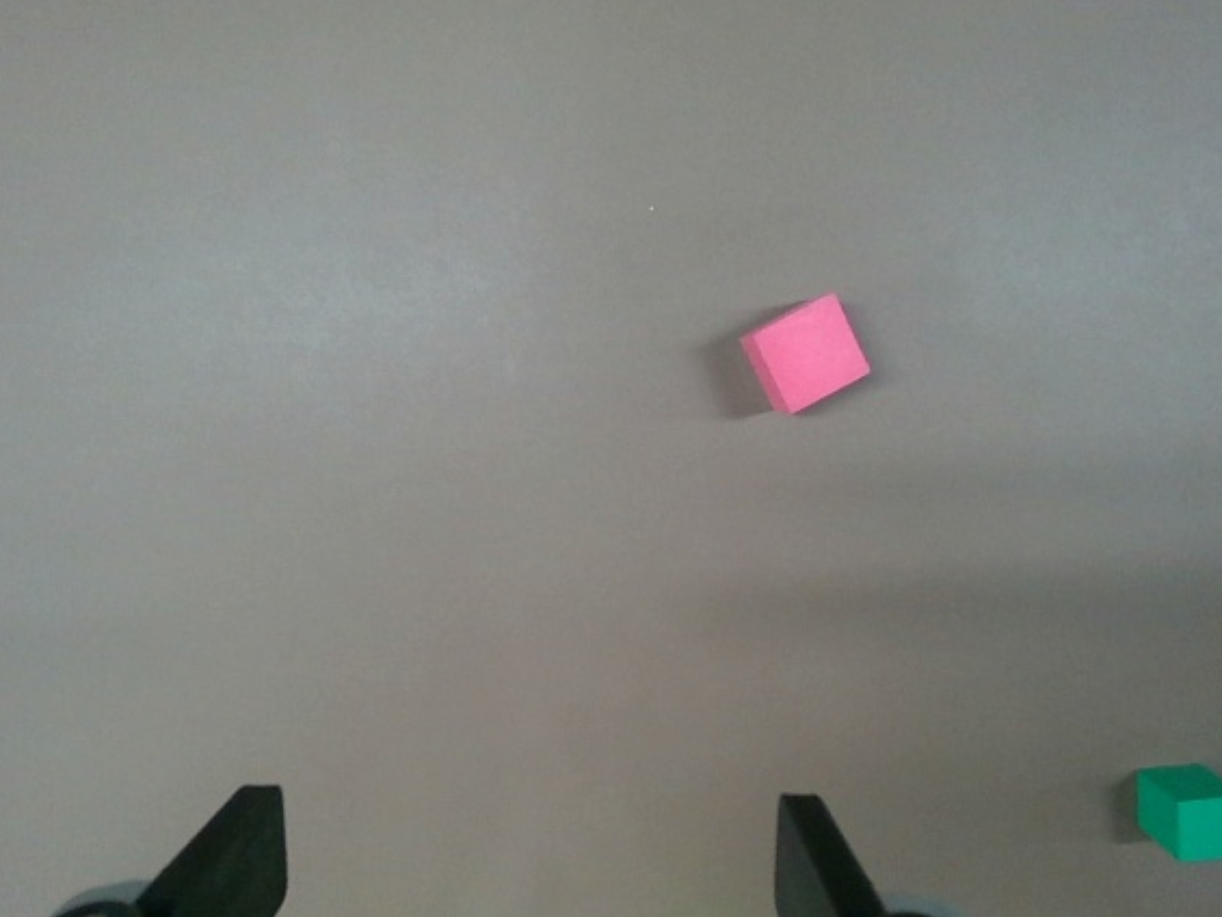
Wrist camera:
Would a ruler show the pink cube @ (805, 353) as wider than 3 centimetres?
Yes.
